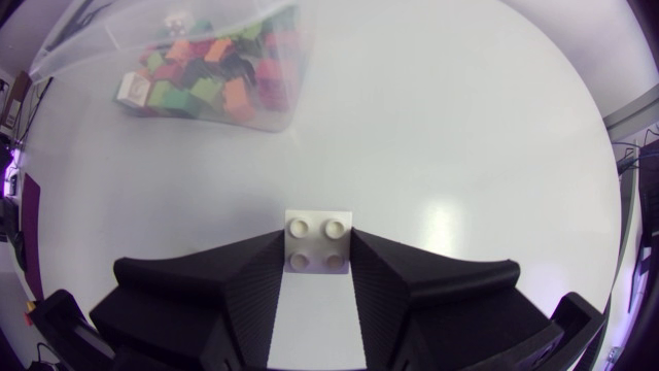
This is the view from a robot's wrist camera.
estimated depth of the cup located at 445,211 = not found
